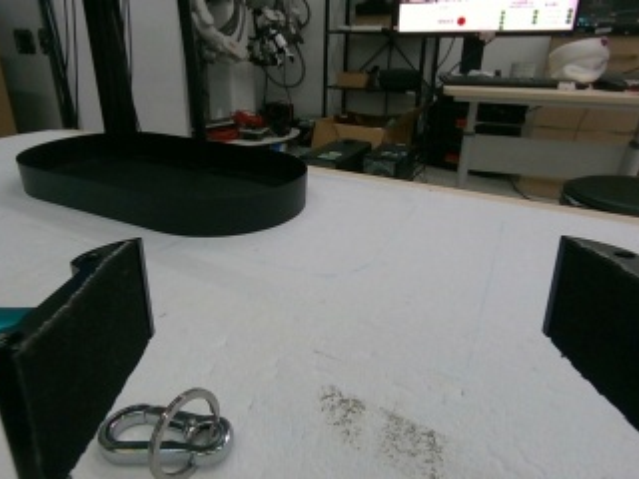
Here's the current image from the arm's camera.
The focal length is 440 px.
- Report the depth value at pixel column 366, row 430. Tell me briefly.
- The camera is separated from pixel column 366, row 430 by 16.7 cm.
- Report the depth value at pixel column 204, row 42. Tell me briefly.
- The camera is separated from pixel column 204, row 42 by 294.4 cm.
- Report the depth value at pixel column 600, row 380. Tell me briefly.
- The camera is separated from pixel column 600, row 380 by 8.3 cm.
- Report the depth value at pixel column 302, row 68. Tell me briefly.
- The camera is separated from pixel column 302, row 68 by 347.2 cm.
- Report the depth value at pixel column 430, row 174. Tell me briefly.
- The camera is separated from pixel column 430, row 174 by 281.0 cm.
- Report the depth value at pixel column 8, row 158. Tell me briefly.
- The camera is separated from pixel column 8, row 158 by 50.4 cm.
